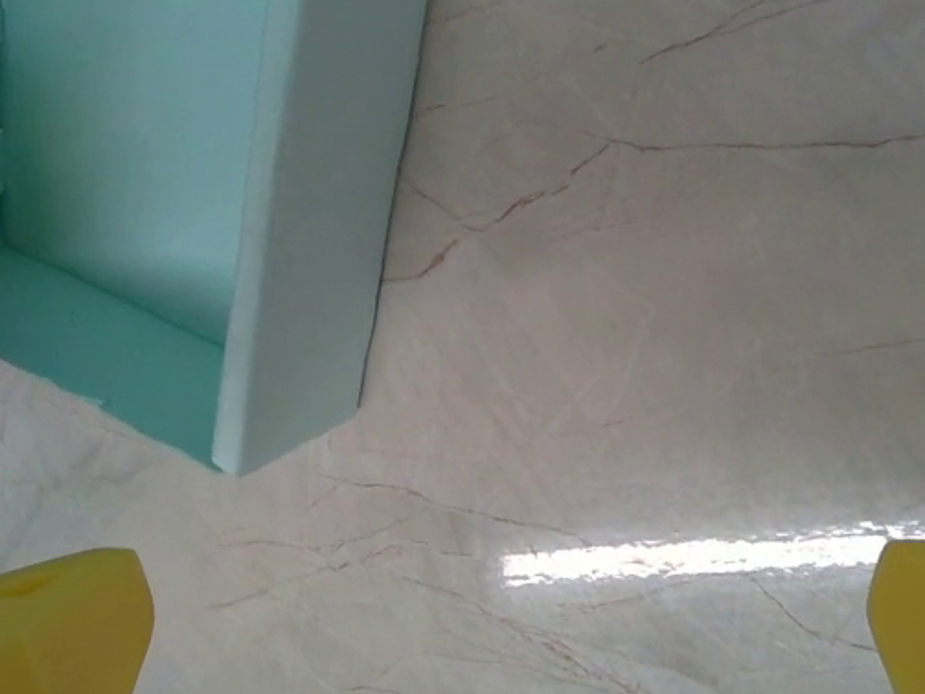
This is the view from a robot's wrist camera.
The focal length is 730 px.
<question>Say right or left: where are the gripper jaws relative to the box @ x=170, y=54 in the photo?</question>
<answer>Right.</answer>
<question>Which way must the box @ x=170, y=54 move to reach the bright glare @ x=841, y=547, left or right?</question>
<answer>Right.</answer>
<question>In the image, to move the box @ x=170, y=54 to the bright glare, is the direction down or up?</question>
<answer>Down.</answer>
